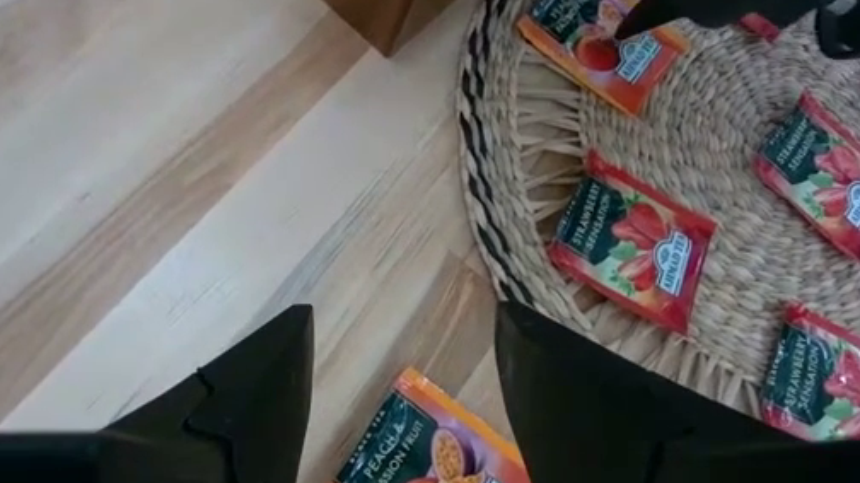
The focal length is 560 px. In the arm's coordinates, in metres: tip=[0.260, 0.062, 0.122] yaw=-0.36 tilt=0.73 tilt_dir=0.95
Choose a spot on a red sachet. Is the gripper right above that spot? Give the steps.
Red sachet: at (633, 238)
Spot straight below the gripper: (315, 383)
Error right in the picture ~ 0.146 m
Error up in the picture ~ 0.068 m
Picture right, in the arm's axes = (cos(yaw), sin(yaw)) = (cos(-0.36), sin(-0.36)) = (0.936, -0.352)
Picture up, in the arm's axes = (-sin(yaw), cos(yaw)) = (0.352, 0.936)
Move = error right * picture right + error up * picture up = 0.146 * (0.936, -0.352) + 0.068 * (0.352, 0.936) = (0.161, 0.012) m
New position = tip + move = (0.260, 0.062) + (0.161, 0.012) = (0.421, 0.074) m
Length of the move = sqrt(0.161**2 + 0.012**2) = 0.161 m
Lined up (within 0.02 m)? 0.161 >= 0.02, so no
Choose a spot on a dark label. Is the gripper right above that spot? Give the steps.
Dark label: at (391, 458)
Spot straight below the gripper: (315, 383)
Error right in the picture ~ 0.031 m
Error up in the picture ~ -0.029 m
Picture right, in the arm's axes = (cos(yaw), sin(yaw)) = (cos(-0.36), sin(-0.36)) = (0.936, -0.352)
Picture up, in the arm's axes = (-sin(yaw), cos(yaw)) = (0.352, 0.936)
Move = error right * picture right + error up * picture up = 0.031 * (0.936, -0.352) + (-0.029) * (0.352, 0.936) = (0.019, -0.038) m
New position = tip + move = (0.260, 0.062) + (0.019, -0.038) = (0.279, 0.024) m
Length of the move = sqrt(0.019**2 + (-0.038)**2) = 0.042 m
Lined up (within 0.02 m)? 0.042 >= 0.02, so no
